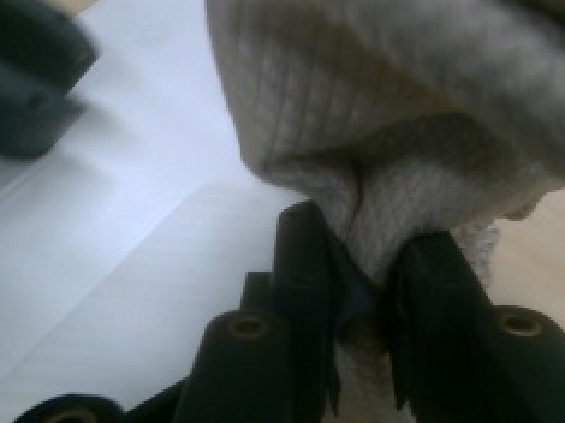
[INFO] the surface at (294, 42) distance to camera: 0.06 metres.
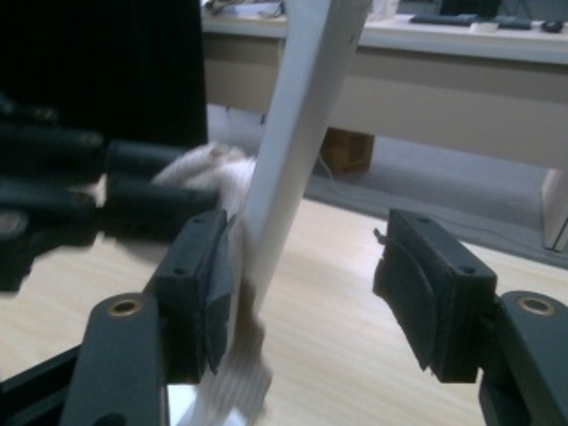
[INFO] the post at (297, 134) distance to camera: 0.11 metres.
